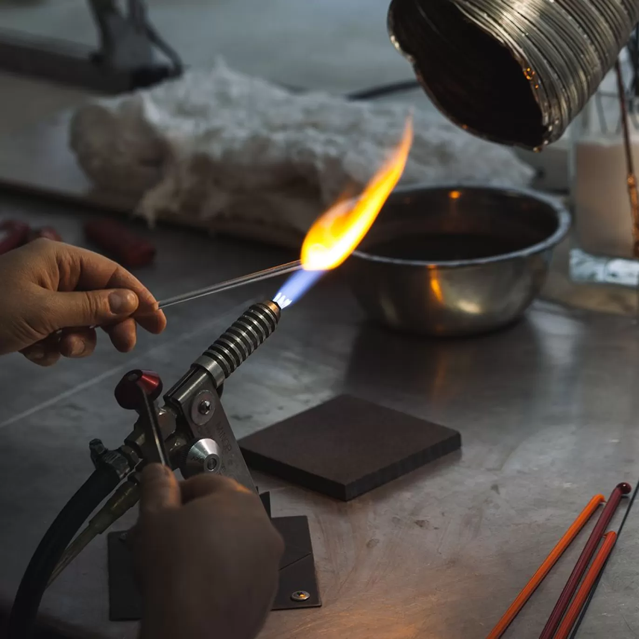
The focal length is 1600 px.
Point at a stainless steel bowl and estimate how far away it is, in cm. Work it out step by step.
Position in the image: (455, 258)
Endpoints: (352, 287), (568, 227)
Span in pixels = √((568 − 352)² + (287 − 227)²) = 224 px
Actual span ≈ 16.7 cm
Depth = focal length × actual span / span in pixels = 1600 × 16.7 / 224 = 119.3 cm
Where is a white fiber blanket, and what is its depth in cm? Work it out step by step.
Position in the image: (262, 149)
Endpoints: (70, 142), (530, 168)
Span in pixels = √((530 − 70)² + (168 − 142)²) = 461 px
Actual span ≈ 41.8 cm
Depth = focal length × actual span / span in pixels = 1600 × 41.8 / 461 = 145.1 cm
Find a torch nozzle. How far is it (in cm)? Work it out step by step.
Position in the image: (240, 340)
Endpoints: (208, 372), (276, 303)
Span in pixels = √((276 − 208)² + (372 − 303)²) = 97 px
Actual span ≈ 5.1 cm
Depth = focal length × actual span / span in pixels = 1600 × 5.1 / 97 = 84.1 cm
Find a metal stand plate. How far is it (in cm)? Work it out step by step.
Position in the image: (288, 587)
Endpoints: (109, 583), (314, 564)
Span in pixels = √((314 − 109)² + (583 − 564)²) = 206 px
Actual span ≈ 11.8 cm
Depth = focal length × actual span / span in pixels = 1600 × 11.8 / 206 = 91.7 cm
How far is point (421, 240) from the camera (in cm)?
123.4
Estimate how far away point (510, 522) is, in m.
0.963
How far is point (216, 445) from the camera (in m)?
0.849
